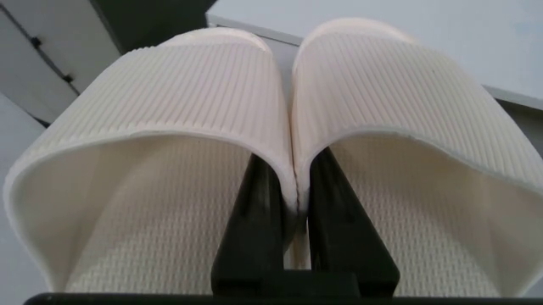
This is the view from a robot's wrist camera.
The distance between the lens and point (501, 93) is thirty centimetres.
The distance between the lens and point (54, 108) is fifty-seven centimetres.
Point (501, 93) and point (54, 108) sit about seventy-five centimetres from each other.
